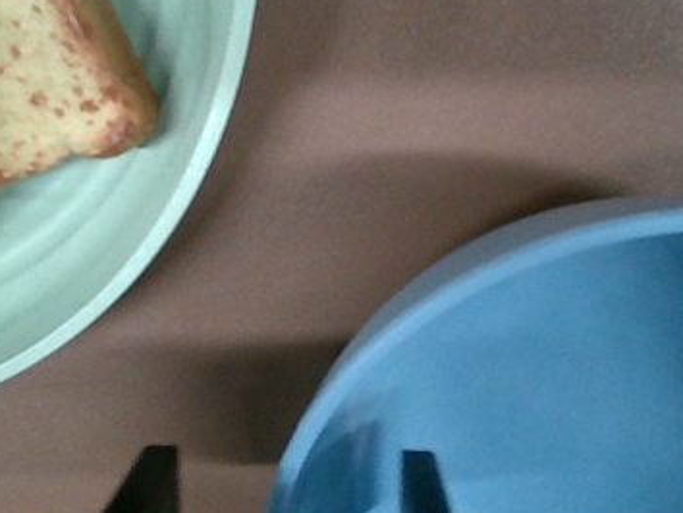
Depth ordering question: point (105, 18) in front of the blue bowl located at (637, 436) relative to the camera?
Yes.
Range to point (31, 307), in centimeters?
That's 15.2 centimeters.
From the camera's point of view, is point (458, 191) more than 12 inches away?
No.
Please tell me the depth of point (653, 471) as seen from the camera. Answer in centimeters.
The depth is 17.7 centimeters.
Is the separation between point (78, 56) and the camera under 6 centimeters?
No.
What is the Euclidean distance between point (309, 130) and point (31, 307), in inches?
They're about 2.7 inches apart.
